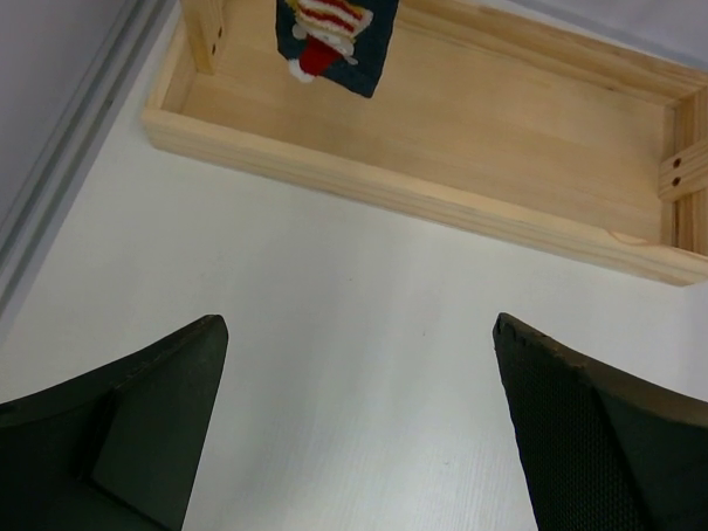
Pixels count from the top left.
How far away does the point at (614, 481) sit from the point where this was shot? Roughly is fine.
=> 8 cm
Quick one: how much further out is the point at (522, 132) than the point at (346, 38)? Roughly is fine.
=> 24 cm
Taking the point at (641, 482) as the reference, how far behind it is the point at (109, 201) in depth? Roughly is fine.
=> 35 cm
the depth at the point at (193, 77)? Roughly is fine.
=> 46 cm
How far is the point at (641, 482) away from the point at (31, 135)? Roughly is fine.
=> 55 cm
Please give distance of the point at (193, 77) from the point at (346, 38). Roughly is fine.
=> 26 cm
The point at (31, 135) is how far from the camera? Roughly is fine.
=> 44 cm
